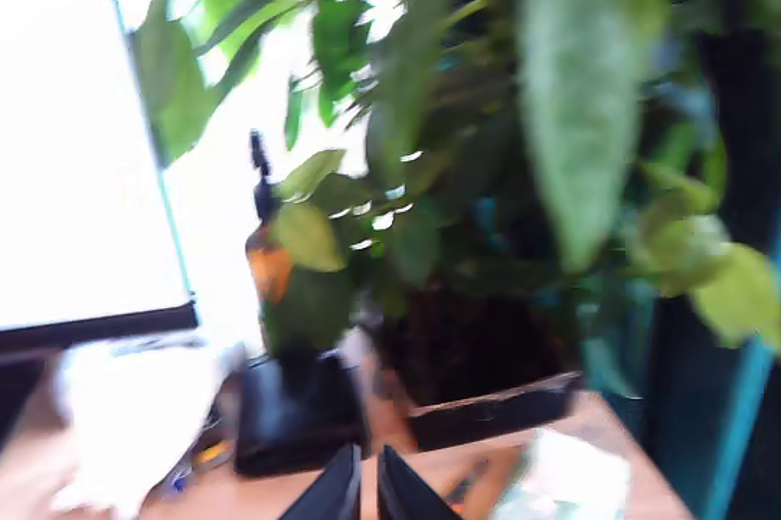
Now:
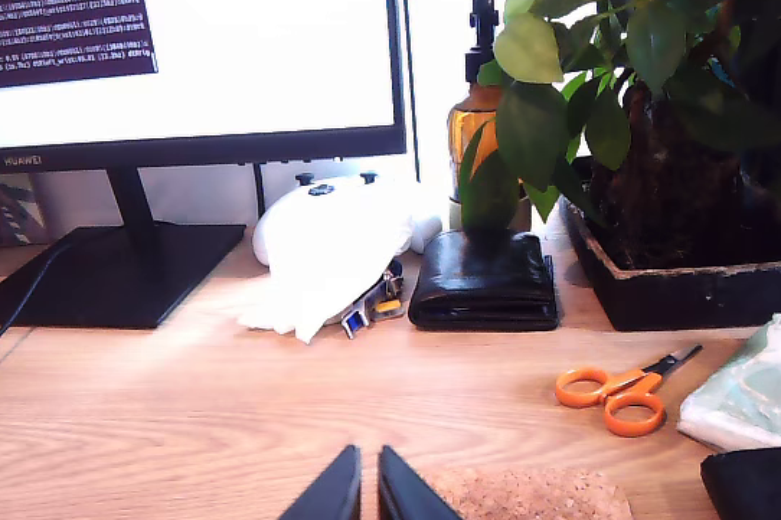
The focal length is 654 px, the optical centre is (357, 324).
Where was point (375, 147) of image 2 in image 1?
[169, 326]
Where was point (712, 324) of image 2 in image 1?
[494, 434]
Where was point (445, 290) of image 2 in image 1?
[267, 440]
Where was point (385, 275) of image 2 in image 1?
[203, 428]
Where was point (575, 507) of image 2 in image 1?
out of view
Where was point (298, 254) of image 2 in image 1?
[109, 418]
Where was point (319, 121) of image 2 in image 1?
[110, 305]
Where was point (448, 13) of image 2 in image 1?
[224, 154]
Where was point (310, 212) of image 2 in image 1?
[112, 374]
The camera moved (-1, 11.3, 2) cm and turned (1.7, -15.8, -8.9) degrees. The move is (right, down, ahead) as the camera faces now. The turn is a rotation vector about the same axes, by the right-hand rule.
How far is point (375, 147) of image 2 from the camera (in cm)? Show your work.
Match in image 1: (169, 326)
Lens distortion: small
Corrected for the turn = (169, 326) rotated by (-1.7, 15.8, 8.9) degrees = (354, 331)
Disparity in y = 331 − 147 = 184 px
Pixels from centre = 331 − 324 = 7 px
Depth = (focal length × move down − pixels from centre × move ahead) ÷ disparity = (654 × 11.3 − 7 × 2) ÷ 184 = (7390.2 − 14) ÷ 184 = 7376.2 ÷ 184 = 40.1 cm
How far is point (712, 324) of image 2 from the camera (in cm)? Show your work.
Match in image 1: (494, 434)
Lens distortion: small
Corrected for the turn = (494, 434) rotated by (-1.7, 15.8, 8.9) degrees = (677, 503)
Disparity in y = 503 − 324 = 179 px
Pixels from centre = 503 − 324 = 179 px
Depth = (focal length × move down − pixels from centre × move ahead) ÷ disparity = (654 × 11.3 − 179 × 2) ÷ 179 = (7390.2 − 358) ÷ 179 = 7032.2 ÷ 179 = 39.3 cm
